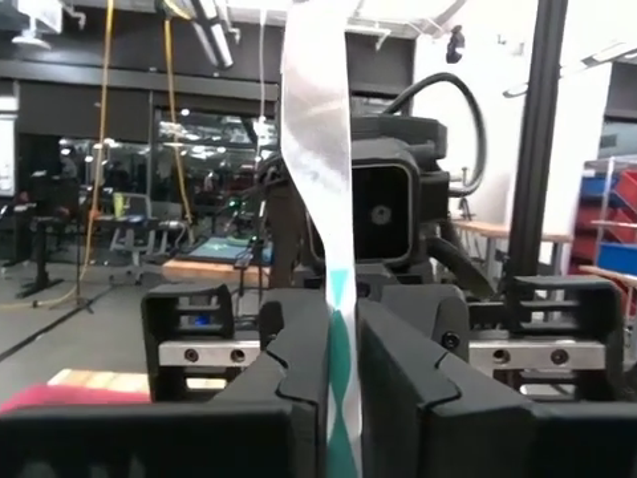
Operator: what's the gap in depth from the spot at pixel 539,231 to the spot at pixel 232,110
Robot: 3.7 m
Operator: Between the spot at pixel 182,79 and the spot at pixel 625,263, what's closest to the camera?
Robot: the spot at pixel 625,263
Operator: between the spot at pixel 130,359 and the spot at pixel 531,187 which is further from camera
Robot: the spot at pixel 130,359
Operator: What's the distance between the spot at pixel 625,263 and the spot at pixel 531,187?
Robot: 3.3 m
